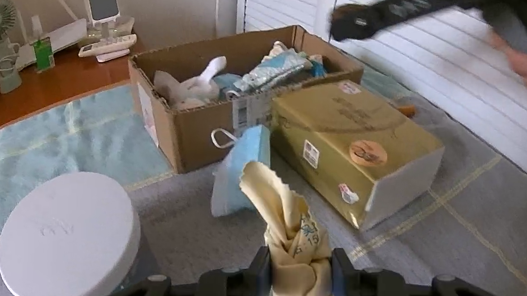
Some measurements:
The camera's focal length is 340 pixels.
the depth move for the tissue pack located at x=352, y=144 to reach the cloth located at x=295, y=247, relative to the camera, is closer
To reach the horizontal middle of the picture, the tissue pack located at x=352, y=144 must slide left.
Along the image's vertical axis, the cloth located at x=295, y=247 is displaced from the tissue pack located at x=352, y=144 in this direction: down.
